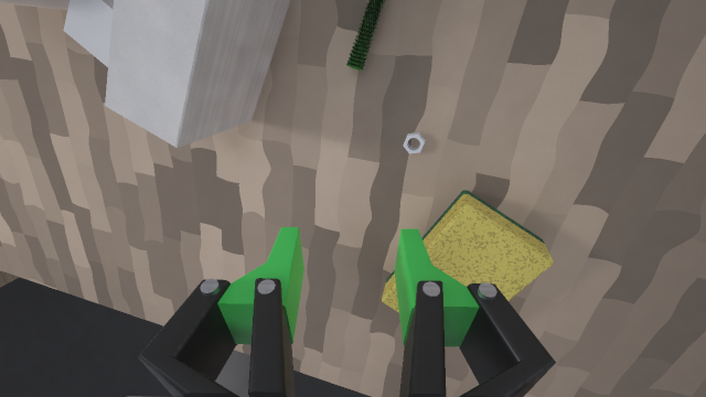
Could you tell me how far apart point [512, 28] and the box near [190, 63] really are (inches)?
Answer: Roughly 7.0 inches.
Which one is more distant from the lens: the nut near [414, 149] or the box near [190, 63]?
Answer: The nut.
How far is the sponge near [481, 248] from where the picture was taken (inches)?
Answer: Roughly 8.7 inches.
